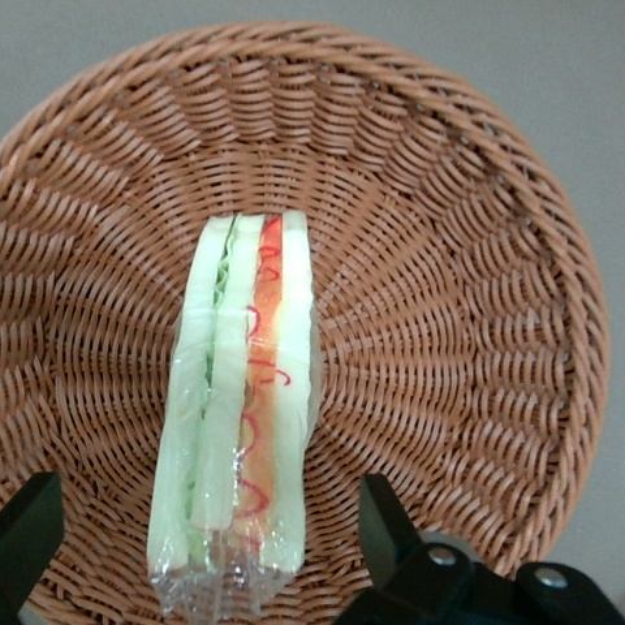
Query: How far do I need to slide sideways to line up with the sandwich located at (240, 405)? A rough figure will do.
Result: 8 mm to the right
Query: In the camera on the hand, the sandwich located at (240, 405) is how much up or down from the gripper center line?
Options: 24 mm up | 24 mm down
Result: 24 mm up
